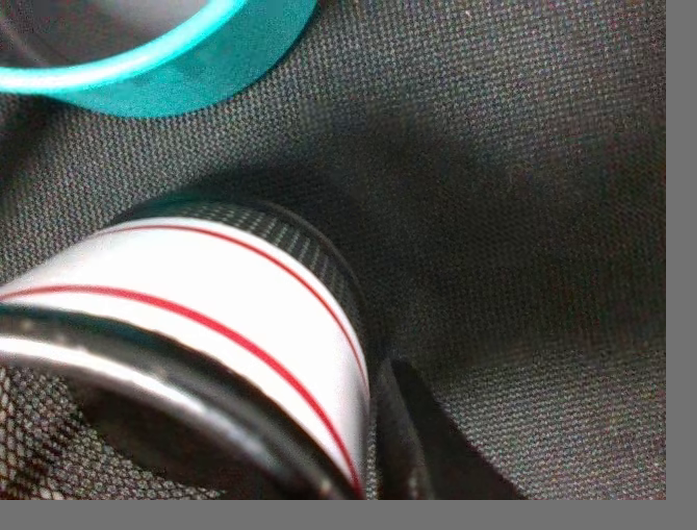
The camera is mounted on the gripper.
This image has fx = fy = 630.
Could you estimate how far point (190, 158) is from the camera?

17.5 centimeters

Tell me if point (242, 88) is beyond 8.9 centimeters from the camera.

Yes

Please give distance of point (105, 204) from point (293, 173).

5.3 centimeters

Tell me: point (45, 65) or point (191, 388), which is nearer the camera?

Point (191, 388)

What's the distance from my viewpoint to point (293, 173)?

17.3 centimeters

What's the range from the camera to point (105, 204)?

17.7 centimeters

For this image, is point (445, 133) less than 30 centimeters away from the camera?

Yes

